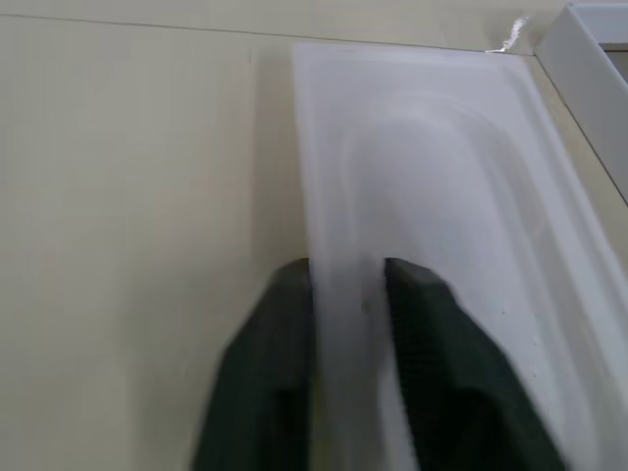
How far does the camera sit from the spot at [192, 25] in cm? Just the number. 14.0
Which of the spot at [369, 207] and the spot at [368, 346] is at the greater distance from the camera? spot at [369, 207]
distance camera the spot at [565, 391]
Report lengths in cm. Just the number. 9.4
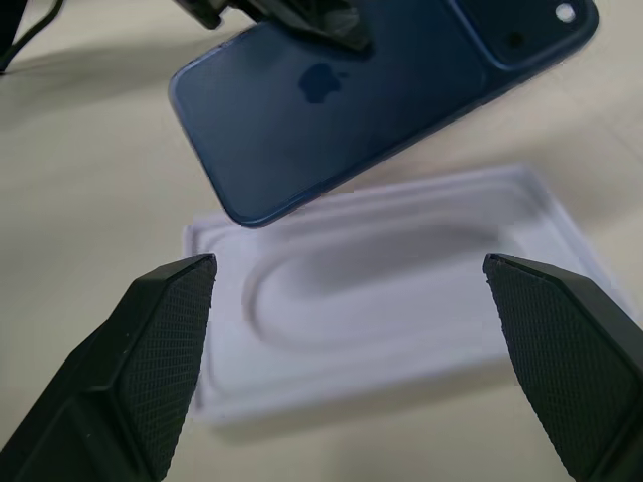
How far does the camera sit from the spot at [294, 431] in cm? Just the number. 14.7
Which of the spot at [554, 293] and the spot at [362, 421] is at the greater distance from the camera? spot at [362, 421]
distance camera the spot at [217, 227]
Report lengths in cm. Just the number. 20.3
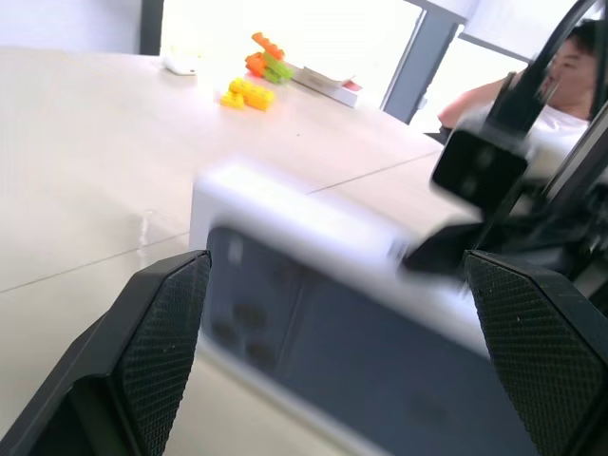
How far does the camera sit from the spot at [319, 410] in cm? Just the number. 18.9
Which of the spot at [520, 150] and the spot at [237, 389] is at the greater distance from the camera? spot at [237, 389]
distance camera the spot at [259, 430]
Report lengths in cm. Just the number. 18.3
